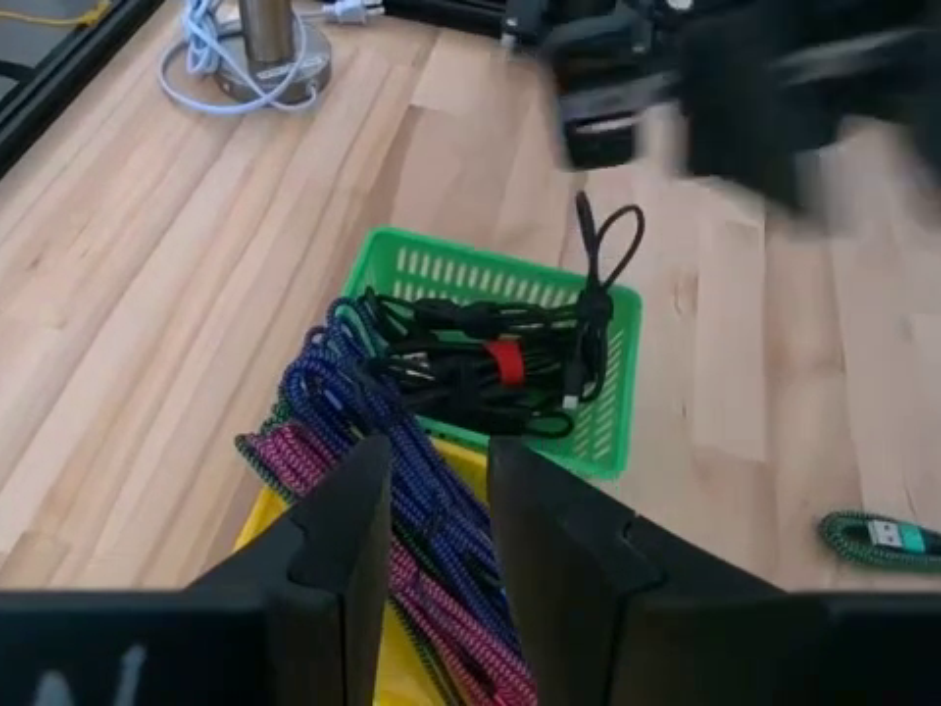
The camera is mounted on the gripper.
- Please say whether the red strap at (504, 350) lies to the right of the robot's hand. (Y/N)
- Y
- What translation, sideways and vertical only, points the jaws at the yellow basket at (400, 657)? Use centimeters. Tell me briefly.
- 0.4 centimeters left and 15.9 centimeters down should do it.
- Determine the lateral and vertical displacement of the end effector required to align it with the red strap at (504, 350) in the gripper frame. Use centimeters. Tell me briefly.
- You'd move 5.1 centimeters right and 5.3 centimeters down.
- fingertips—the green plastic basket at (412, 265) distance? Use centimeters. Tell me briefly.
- About 26.6 centimeters straight-line.
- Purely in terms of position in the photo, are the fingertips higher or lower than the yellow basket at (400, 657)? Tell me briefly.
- The fingertips are higher in the photo.
